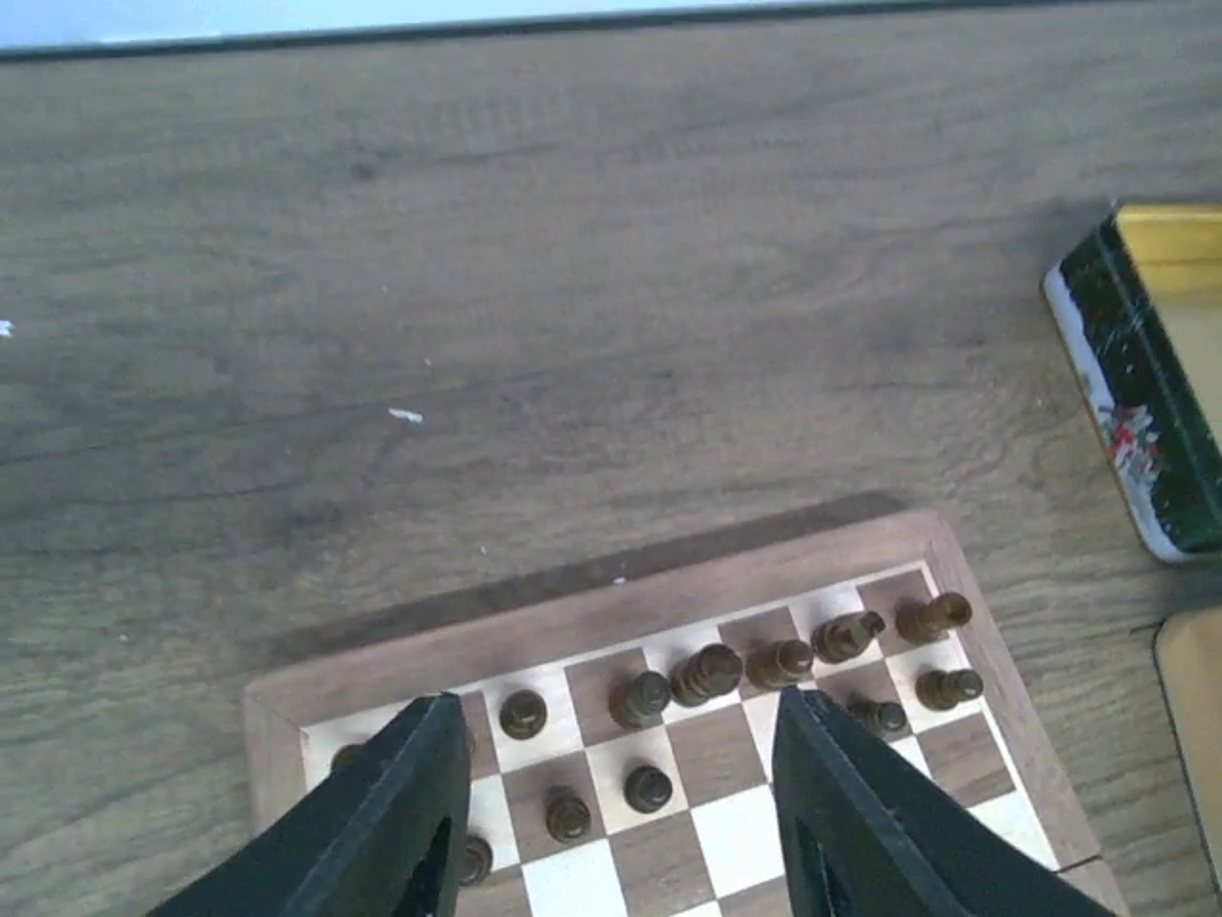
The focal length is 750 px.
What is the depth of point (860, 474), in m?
0.353
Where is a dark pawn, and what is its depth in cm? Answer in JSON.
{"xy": [646, 788], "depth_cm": 25.2}
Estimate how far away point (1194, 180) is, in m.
0.459
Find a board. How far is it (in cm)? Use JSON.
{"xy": [701, 858], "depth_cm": 25.9}
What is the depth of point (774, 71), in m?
0.454
